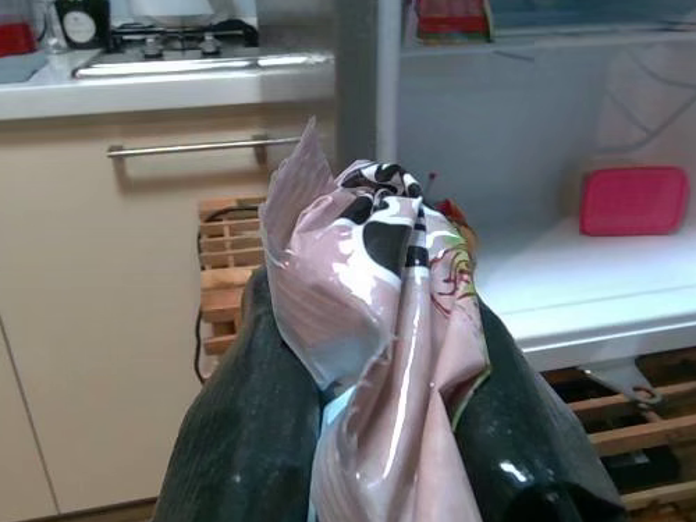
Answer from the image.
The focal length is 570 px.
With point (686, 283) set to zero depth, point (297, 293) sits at -41.6 cm.
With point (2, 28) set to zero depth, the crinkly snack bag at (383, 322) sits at -82.7 cm.
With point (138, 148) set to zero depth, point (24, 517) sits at 21.3 cm.
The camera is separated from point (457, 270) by 7.2 cm.
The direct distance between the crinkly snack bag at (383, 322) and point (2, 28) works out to 108.2 cm.
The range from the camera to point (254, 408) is 6.0 cm.
